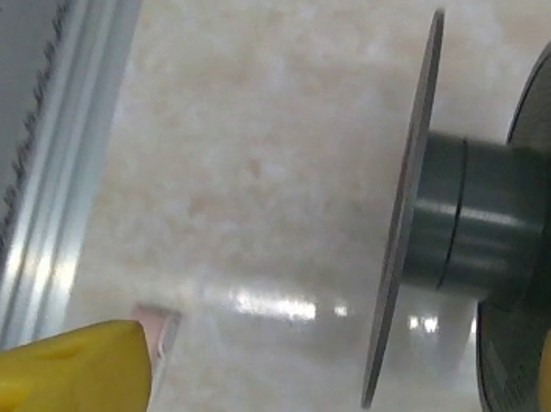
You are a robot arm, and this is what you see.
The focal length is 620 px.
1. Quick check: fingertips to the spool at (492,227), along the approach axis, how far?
Close to 161 millimetres.
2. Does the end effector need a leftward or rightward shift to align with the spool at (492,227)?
The answer is right.
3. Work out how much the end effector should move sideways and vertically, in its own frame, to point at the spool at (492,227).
The gripper should go 66 millimetres to the right and 88 millimetres down.
